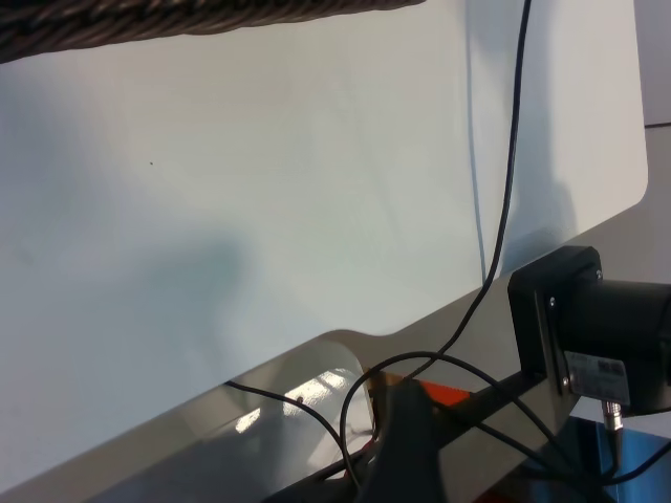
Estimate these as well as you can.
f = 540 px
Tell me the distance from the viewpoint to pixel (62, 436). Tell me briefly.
Somewhere near 23.7 centimeters.
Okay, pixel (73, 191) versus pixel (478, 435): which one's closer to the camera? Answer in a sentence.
The closer one is pixel (73, 191).
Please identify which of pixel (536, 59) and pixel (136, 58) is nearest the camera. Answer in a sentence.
Pixel (136, 58) is the nearer one.
